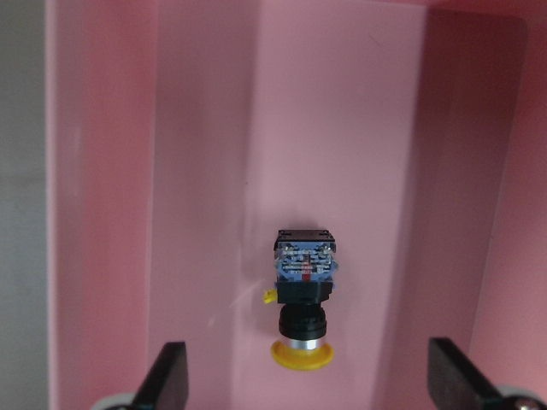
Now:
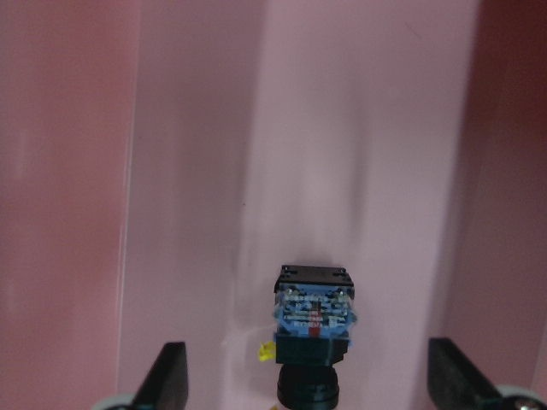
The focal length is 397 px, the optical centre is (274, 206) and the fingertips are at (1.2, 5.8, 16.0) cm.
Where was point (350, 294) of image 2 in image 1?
[333, 248]
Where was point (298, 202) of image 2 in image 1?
[290, 178]
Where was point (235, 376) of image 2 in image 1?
[244, 321]
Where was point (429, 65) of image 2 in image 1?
[388, 67]
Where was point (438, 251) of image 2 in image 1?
[400, 214]
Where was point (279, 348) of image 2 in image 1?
[280, 291]
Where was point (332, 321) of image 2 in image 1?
[320, 269]
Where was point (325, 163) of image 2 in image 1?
[310, 148]
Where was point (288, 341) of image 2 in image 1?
[287, 286]
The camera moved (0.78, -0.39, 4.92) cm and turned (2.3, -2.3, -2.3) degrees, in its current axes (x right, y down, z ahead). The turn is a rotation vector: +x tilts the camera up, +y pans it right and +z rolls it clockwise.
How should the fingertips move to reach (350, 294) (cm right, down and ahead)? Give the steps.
Same point in image 1: (333, 248)
Lens distortion: small
Without the rotation = (333, 248) rotated by (-2.3, 2.3, 2.3) degrees = (348, 267)
Shift in y = 267 - 294 = -27 px
Pixels from centre = 267 - 206 = 61 px
Depth = (focal length * move down - pixels from centre * move ahead) / shift = (397 * (-0.39) - 61 * 4.92) / (-27) = (-154.83 - 300.12) / (-27) = -454.95 / (-27) = 16.8 cm
Right of the camera = (x - centre x) * depth / focal length = (350 - 274) * 16.8 / 397 = 3.2 cm
Down from the camera = (y - centre y) * depth / focal length = (294 - 206) * 16.8 / 397 = 3.7 cm
From the fingertips = (right, down, depth) - fingertips = (3.2, 3.7, 16.8) - (1.2, 5.8, 16.0) = (2.0, -2.1, 0.8) cm
Between the fingers? no
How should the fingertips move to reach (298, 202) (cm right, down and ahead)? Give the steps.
Same point in image 1: (290, 178)
Lens distortion: small
Without the rotation = (290, 178) rotated by (-2.3, 2.3, 2.3) degrees = (307, 195)
Shift in x = 307 - 298 = 9 px, too small to triangulate
Depth ≈ 19.2 cm
Right of the camera = (x - centre x) * depth / focal length = (298 - 274) * 19.2 / 397 = 1.2 cm
Down from the camera = (y - centre y) * depth / focal length = (202 - 206) * 19.2 / 397 = -0.2 cm
From the fingertips = (right, down, depth) - fingertips = (1.2, -0.2, 19.2) - (1.2, 5.8, 16.0) = (0.0, -6.0, 3.2) cm
Between the fingers? no
